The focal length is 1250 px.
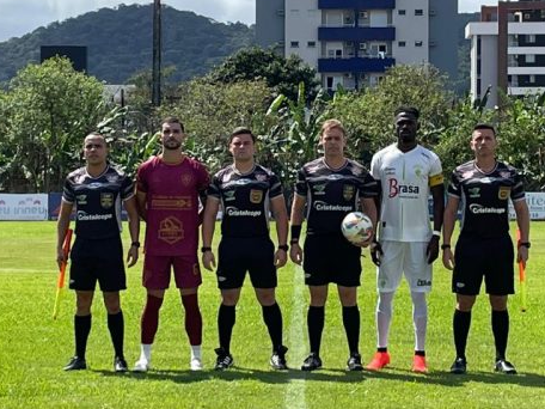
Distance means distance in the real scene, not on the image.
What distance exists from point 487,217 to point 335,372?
182 centimetres

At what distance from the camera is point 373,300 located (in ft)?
56.3

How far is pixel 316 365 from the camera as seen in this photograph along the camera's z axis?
34.6 ft

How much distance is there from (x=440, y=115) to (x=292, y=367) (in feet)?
178

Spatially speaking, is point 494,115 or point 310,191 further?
point 494,115

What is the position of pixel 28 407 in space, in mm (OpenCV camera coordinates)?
(-1724, 1429, 8832)

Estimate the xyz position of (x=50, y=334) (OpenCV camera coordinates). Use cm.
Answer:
(-232, 136, 1310)

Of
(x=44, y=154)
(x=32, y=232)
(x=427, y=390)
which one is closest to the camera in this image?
(x=427, y=390)

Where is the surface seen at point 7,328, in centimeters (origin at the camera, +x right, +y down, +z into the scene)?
(-286, 134, 1353)

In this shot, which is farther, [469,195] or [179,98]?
[179,98]

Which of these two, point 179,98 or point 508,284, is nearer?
point 508,284

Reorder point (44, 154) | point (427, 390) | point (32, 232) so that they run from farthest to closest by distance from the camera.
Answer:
point (44, 154) → point (32, 232) → point (427, 390)

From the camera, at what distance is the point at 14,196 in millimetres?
50303

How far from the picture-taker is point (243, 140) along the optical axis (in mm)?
10501

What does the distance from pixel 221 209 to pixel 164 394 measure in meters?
2.16

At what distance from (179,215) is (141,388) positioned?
1636 millimetres

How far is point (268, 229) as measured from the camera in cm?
1081

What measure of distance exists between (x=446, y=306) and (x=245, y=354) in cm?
532

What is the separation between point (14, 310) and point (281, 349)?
5.71 metres

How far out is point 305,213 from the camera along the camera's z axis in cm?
1077

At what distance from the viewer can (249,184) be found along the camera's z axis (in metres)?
10.5

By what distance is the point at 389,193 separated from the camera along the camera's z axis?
10719 millimetres

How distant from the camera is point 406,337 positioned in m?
13.0
